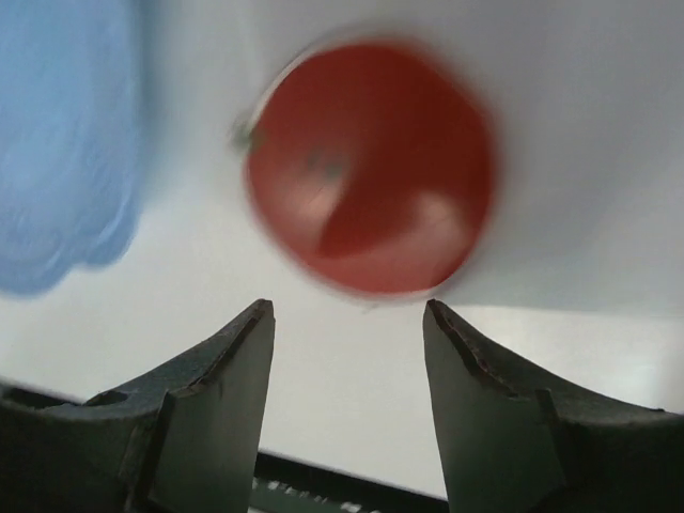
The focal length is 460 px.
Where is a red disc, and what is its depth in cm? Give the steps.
Location: (371, 160)
Opposite edges: (272, 92), (476, 240)
Size in pixels = √((476 - 272)² + (240 - 92)²) = 252 px
Actual size ≈ 7.2 cm
Depth = focal length · actual size / size in pixels = 460 · 7.2 / 252 = 13.1 cm
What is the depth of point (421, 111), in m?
0.12
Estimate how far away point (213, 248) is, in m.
0.18
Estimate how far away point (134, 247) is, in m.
0.20
